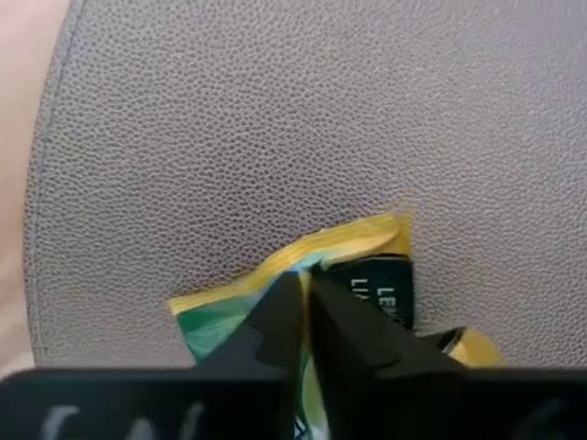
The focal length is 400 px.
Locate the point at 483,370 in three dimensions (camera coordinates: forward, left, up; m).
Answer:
(0.037, -0.017, -0.014)

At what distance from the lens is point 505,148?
0.11 m

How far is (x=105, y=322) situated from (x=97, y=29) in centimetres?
7.7

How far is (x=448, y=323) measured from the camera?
114mm

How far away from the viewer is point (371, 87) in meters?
0.10

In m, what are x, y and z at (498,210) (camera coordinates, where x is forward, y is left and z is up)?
(0.111, -0.056, 0.002)

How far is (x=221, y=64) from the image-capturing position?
0.10 meters

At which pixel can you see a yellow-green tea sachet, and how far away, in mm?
[365,264], 106 mm

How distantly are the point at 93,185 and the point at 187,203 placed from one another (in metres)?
0.03

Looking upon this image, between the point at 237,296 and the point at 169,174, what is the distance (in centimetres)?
3.7

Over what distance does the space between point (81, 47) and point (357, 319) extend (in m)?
0.09

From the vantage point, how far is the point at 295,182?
106 mm

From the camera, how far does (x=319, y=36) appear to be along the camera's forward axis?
10.2 cm

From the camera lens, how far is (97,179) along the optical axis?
0.333 feet

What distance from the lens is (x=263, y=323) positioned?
73 mm
